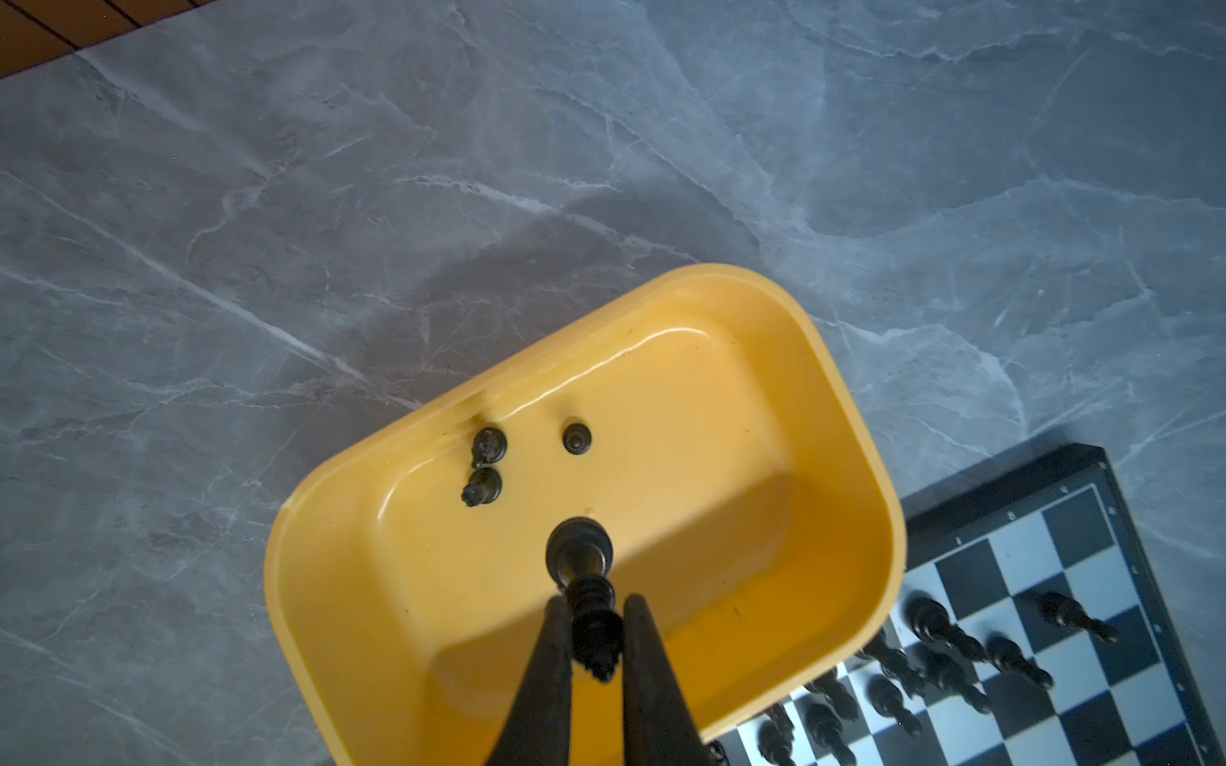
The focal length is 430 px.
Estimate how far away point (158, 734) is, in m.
0.23
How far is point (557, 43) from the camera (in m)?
0.24
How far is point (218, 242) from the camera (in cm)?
23.6
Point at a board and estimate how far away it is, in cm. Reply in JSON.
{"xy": [1036, 533], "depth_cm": 22.7}
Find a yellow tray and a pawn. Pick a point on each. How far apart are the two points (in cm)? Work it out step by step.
Yellow tray: pixel (730, 477), depth ≈ 23.7 cm
Pawn: pixel (1006, 658), depth ≈ 21.8 cm
Gap across the image ≈ 15.8 cm
Depth gap = 23.7 - 21.8 = 1.9 cm
Distance = sqrt(gap across the image^2 + depth gap^2) = sqrt(15.8^2 + 1.9^2) = 15.9 cm
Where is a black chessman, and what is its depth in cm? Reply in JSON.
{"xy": [883, 695], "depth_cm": 21.8}
